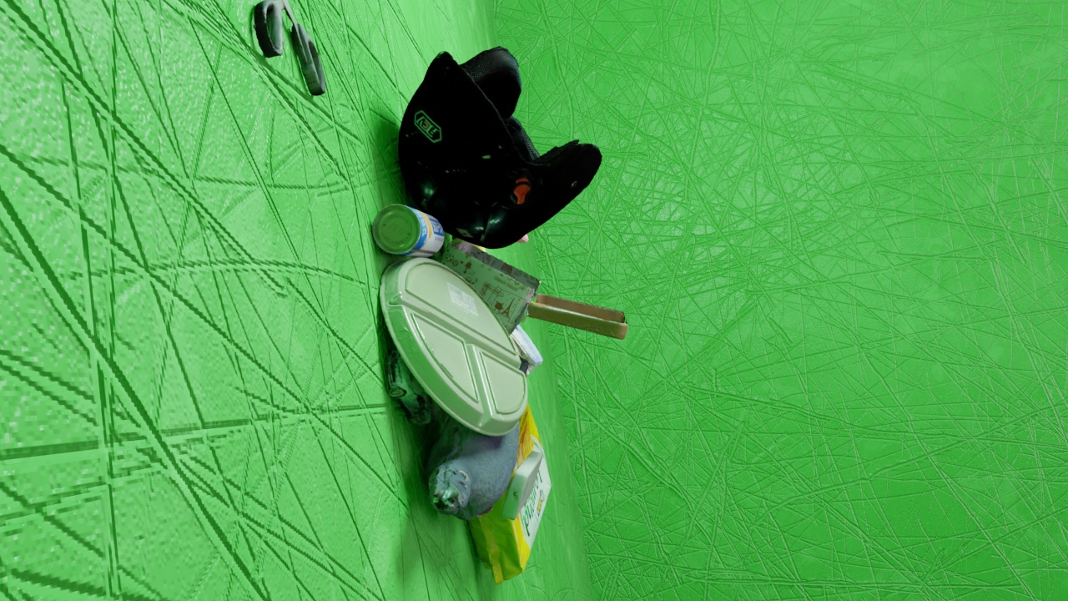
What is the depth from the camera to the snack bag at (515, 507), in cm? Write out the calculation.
Edges: (531, 412), (482, 562)
Real size across the view ~ 22.5 cm
Size in the image = sqrt((531 - 482)**2 + (562 - 412)**2) = 158 px
Focal length ~ 770 px
Distance = focal length * real size / size in the image = 770 * 22.5 / 158 = 109.7 cm
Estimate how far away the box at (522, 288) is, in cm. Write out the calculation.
Edges: (439, 255), (623, 339)
Real size across the view ~ 27.7 cm
Size in the image = sqrt((623 - 439)**2 + (339 - 255)**2) = 202 px
Distance = focal length * real size / size in the image = 770 * 27.7 / 202 = 105.6 cm
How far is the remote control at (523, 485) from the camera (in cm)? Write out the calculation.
Edges: (538, 451), (507, 519)
Real size across the view ~ 9.3 cm
Size in the image = sqrt((538 - 507)**2 + (519 - 451)**2) = 75 px
Distance = focal length * real size / size in the image = 770 * 9.3 / 75 = 95.5 cm
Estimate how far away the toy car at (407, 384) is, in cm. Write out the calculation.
Edges: (385, 358), (430, 422)
Real size across the view ~ 8.2 cm
Size in the image = sqrt((430 - 385)**2 + (422 - 358)**2) = 78 px
Distance = focal length * real size / size in the image = 770 * 8.2 / 78 = 80.9 cm
